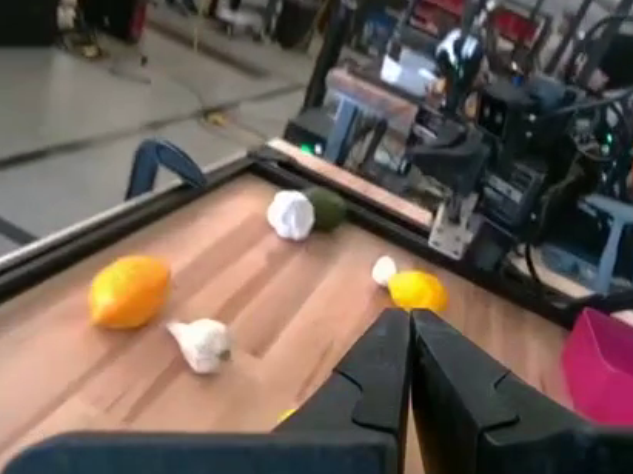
How far is the spot at pixel <288, 85> from me, looking through this camera?

From the look of it, the spot at pixel <288, 85> is 4.96 m from the camera.

Please verify whether the lens is less than 0.19 m from the spot at pixel <48, 240>.

nope

How much is the distance from the spot at pixel <302, 30> to the spot at pixel <48, 240>?

Taking depth into account, the spot at pixel <302, 30> and the spot at pixel <48, 240> are 6.08 m apart.

The spot at pixel <107, 91> is how far from the camera?

Measured from the camera, the spot at pixel <107, 91> is 3.27 m away.

